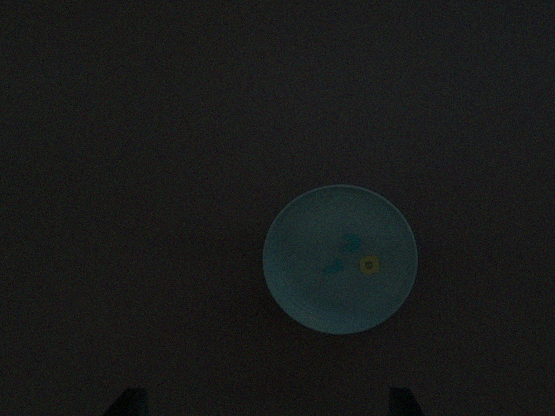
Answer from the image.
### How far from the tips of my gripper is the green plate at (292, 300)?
38.7cm

